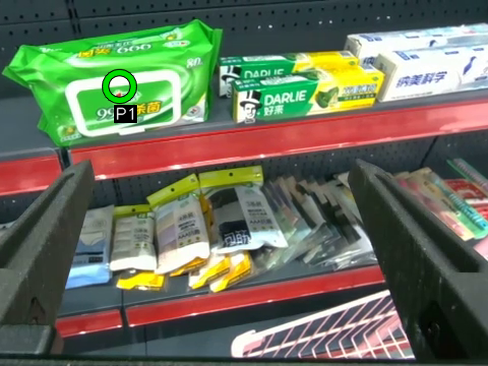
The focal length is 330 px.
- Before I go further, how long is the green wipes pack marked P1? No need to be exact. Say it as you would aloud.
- nineteen centimetres
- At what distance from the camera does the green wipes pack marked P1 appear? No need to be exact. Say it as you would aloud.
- thirty-five centimetres
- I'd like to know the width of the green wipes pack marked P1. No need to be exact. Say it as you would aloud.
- eleven centimetres
